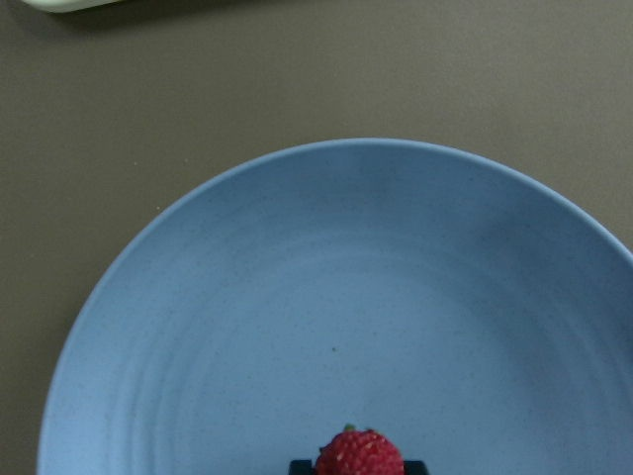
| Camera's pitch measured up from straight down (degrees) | 11 |
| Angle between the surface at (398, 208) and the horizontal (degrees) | 38 |
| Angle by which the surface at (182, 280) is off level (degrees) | 36 |
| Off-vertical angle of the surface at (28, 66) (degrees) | 90 |
